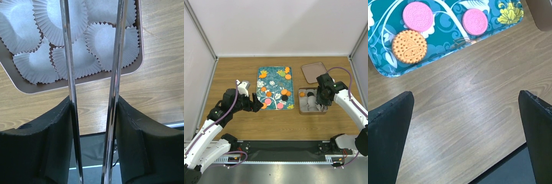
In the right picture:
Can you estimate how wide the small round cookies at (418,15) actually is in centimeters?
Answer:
4.5 cm.
